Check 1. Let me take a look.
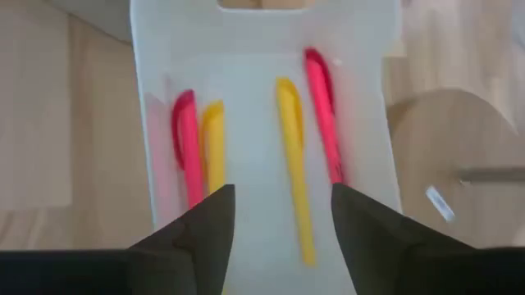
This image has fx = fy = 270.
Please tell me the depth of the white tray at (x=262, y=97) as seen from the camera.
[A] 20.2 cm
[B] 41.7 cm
[A] 20.2 cm
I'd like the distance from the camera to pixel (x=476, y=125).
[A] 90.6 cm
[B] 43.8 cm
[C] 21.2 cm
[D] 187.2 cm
[C] 21.2 cm
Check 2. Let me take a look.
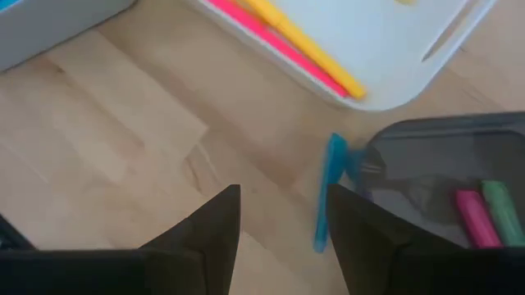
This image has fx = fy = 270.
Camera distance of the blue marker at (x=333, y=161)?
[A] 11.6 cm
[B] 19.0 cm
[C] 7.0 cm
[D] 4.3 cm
[B] 19.0 cm
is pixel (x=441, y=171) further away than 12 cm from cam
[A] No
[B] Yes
[B] Yes
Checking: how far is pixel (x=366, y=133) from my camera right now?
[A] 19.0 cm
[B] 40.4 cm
[A] 19.0 cm
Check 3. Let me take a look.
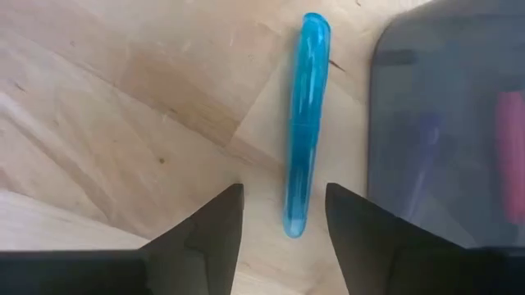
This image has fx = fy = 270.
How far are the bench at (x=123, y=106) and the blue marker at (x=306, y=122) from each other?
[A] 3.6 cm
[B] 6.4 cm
[B] 6.4 cm
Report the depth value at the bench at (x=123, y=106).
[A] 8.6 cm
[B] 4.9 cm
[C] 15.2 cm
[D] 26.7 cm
[A] 8.6 cm
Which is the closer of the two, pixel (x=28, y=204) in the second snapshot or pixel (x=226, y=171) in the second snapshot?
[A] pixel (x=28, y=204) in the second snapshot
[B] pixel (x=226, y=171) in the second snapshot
[B] pixel (x=226, y=171) in the second snapshot
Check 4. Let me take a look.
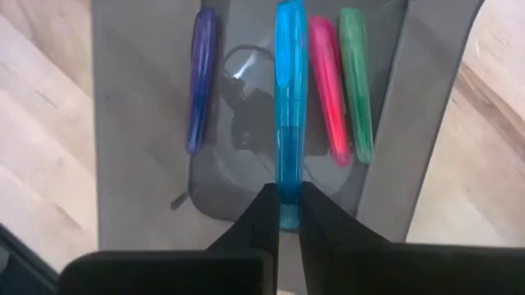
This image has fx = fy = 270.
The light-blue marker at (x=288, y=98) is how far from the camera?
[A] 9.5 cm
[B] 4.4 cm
[A] 9.5 cm
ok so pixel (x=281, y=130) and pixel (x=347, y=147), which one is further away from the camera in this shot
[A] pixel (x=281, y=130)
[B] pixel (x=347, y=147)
[B] pixel (x=347, y=147)
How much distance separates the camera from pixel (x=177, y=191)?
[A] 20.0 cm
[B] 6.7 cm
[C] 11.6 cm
[A] 20.0 cm
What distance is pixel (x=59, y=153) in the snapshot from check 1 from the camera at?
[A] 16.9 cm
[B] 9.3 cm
[A] 16.9 cm
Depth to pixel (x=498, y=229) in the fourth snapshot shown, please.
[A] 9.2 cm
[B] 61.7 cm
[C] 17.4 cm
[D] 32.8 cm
[C] 17.4 cm
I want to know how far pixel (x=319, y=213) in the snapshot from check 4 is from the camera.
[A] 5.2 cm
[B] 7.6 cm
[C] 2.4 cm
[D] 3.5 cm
[B] 7.6 cm
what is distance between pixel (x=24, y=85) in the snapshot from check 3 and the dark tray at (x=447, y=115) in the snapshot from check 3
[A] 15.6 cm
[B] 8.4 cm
[A] 15.6 cm
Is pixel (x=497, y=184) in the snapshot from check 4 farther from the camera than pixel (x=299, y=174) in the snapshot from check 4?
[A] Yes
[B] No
[A] Yes
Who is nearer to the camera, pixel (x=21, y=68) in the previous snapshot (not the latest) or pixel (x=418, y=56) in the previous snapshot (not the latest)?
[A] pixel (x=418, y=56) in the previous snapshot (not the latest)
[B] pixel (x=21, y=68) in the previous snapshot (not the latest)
[B] pixel (x=21, y=68) in the previous snapshot (not the latest)
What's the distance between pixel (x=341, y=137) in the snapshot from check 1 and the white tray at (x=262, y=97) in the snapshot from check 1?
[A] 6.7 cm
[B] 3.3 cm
[A] 6.7 cm
